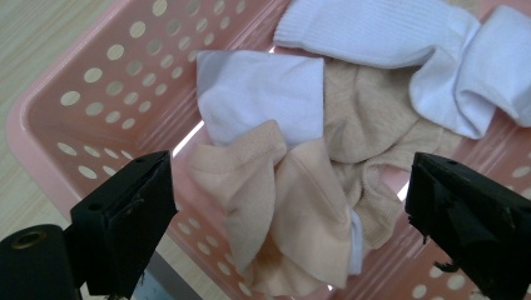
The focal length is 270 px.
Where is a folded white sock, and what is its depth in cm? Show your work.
Position in the image: (263, 94)
Edge pixels: (197, 96), (323, 99)
Size in pixels = sqrt((323 - 197)^2 + (99 - 96)^2) = 126 px
Physical size: about 8.0 cm
Distance from the camera = focal length * physical size / size in pixels = 270 * 8.0 / 126 = 17.1 cm
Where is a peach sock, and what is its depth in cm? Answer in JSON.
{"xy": [294, 219], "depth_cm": 14.1}
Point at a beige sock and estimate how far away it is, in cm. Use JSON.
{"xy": [368, 139], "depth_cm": 16.4}
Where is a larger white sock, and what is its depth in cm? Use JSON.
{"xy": [402, 43], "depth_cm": 16.6}
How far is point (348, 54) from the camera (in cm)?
16.8
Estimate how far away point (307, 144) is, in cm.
14.3
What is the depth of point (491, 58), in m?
0.172
